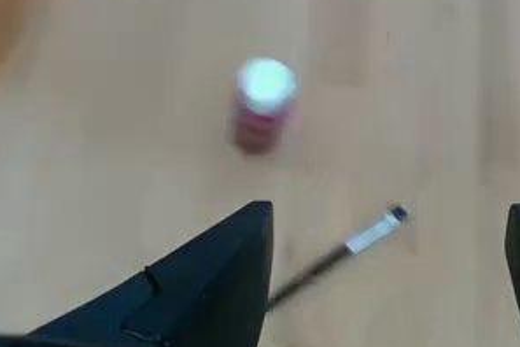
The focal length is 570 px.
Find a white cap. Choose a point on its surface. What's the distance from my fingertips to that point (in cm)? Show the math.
Where the fingertips would meet: at (388, 227), depth ≈ 11.0 cm
White cap: at (267, 77), depth ≈ 31.2 cm
Ahead = object depth - fingertip depth = 31.2 - 11.0 = 20.2 cm
Right of the fingertips ≈ -4.8 cm
Down from the fingertips ≈ -4.7 cm
Total distance = √(ahead² + right² + down²) = √(20.2² + (-4.8)² + (-4.7)²) = 21.3 cm
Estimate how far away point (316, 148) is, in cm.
41.1
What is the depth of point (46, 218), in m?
0.36
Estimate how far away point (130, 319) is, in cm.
6.2
